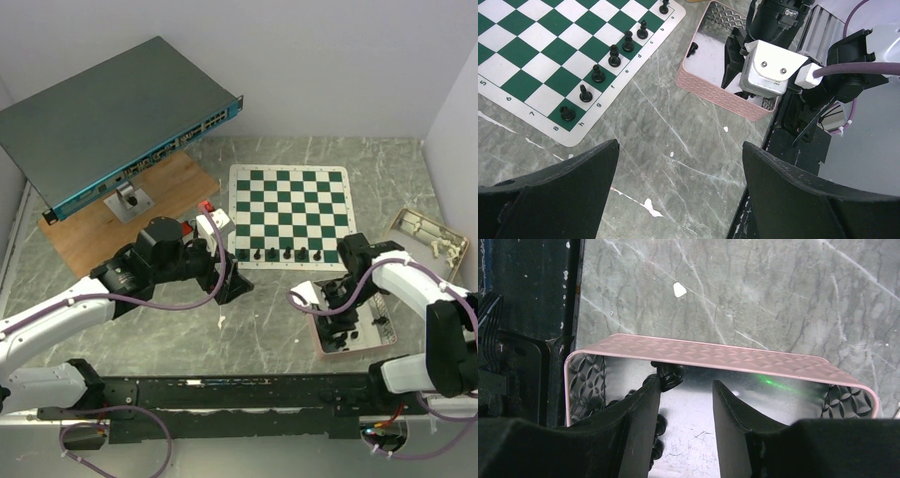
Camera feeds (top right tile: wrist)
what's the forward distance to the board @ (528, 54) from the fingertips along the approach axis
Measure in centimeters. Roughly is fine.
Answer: Still 19 cm.
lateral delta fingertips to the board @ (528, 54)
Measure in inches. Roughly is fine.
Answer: It's 9 in to the left.
